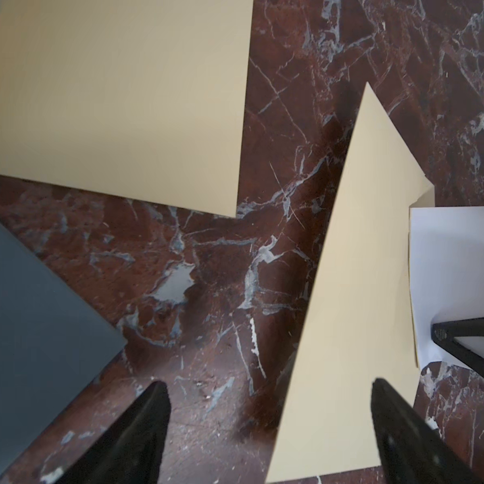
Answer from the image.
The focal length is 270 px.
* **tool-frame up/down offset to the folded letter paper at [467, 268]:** 0.03 metres down.
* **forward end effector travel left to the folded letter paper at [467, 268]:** 0.12 metres.
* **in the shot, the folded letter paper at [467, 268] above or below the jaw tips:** Above.
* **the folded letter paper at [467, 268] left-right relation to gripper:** Right.
